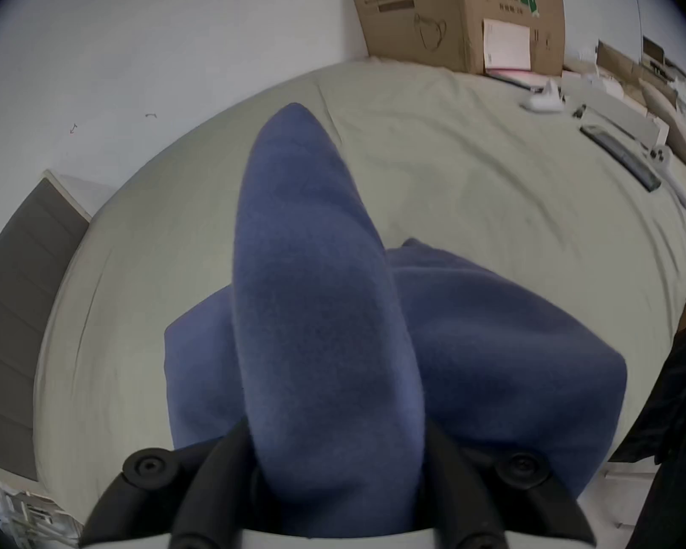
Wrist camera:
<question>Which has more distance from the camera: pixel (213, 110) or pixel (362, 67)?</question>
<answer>pixel (213, 110)</answer>
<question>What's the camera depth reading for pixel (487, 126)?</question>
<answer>about 0.246 m</answer>
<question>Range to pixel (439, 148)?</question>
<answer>about 0.234 m</answer>
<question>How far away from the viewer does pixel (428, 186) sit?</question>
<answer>about 0.204 m</answer>
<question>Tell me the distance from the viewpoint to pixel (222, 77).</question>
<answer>about 0.635 m</answer>
